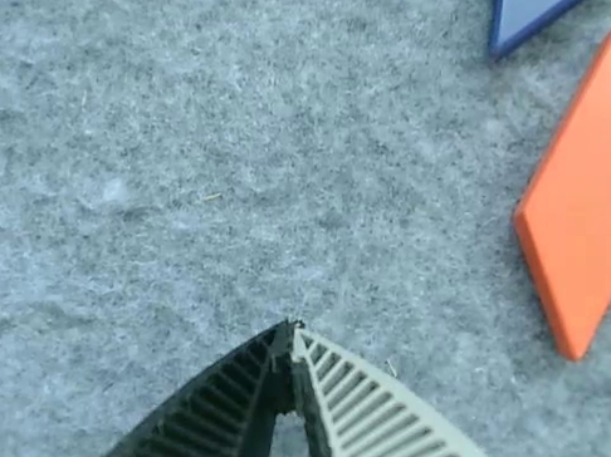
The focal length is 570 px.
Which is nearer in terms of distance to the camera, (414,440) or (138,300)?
(414,440)

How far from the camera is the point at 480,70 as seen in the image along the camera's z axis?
13.5cm

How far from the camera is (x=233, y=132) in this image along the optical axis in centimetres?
13.9

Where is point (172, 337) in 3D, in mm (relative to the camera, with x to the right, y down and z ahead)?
(-31, 26, 135)

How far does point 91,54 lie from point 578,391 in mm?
140

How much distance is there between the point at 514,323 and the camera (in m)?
0.127

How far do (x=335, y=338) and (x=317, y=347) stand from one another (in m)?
0.017

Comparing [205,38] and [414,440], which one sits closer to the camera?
[414,440]

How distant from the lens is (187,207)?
0.452 ft

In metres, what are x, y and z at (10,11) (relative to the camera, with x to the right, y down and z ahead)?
(-0.074, -0.054, 0.148)

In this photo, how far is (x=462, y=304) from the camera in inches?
5.07

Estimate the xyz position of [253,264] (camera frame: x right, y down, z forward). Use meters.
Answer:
(-0.012, 0.009, 0.135)

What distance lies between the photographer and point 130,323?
136 mm

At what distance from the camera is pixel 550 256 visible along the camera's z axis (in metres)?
0.120

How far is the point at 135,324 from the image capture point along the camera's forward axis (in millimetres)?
136

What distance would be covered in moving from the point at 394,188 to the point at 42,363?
9.4 cm

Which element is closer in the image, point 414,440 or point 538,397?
point 414,440

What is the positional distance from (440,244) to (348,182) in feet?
0.085

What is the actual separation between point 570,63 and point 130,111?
105 mm

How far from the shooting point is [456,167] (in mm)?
133

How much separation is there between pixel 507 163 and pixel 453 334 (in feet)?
0.136
